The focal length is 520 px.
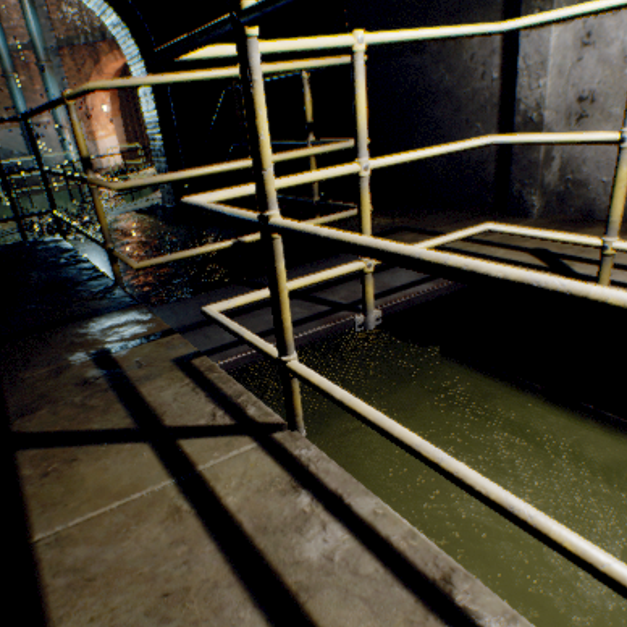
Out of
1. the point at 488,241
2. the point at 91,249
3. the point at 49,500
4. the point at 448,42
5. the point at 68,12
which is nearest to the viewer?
the point at 49,500

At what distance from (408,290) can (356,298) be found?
308mm

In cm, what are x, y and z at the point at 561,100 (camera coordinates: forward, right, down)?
(407, 176, -148)

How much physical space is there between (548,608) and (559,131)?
3.36 meters

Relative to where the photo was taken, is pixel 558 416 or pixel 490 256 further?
pixel 490 256

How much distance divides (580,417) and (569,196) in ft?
6.30

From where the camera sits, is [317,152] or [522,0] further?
[522,0]

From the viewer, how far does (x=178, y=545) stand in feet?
4.32

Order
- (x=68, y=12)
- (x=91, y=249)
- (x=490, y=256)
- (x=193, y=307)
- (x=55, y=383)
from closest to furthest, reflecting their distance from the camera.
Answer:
(x=55, y=383) < (x=193, y=307) < (x=490, y=256) < (x=91, y=249) < (x=68, y=12)

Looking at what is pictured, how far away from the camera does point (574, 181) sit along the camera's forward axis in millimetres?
4175

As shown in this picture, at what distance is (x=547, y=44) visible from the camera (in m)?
3.88

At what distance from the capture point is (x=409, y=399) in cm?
379

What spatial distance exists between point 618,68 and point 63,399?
396cm

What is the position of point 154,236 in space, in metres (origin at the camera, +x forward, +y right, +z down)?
(9.72, -2.99, -1.37)

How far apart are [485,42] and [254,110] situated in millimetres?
3766

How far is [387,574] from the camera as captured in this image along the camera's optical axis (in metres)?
1.18

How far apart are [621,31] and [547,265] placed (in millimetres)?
1677

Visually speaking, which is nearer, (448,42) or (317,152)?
(317,152)

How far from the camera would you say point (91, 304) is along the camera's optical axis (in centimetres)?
340

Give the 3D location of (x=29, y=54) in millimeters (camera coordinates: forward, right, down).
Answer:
(20268, -10761, -9604)

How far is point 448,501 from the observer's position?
277cm

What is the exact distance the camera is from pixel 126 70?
77.0 feet

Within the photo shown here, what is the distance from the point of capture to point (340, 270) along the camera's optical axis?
8.59 feet
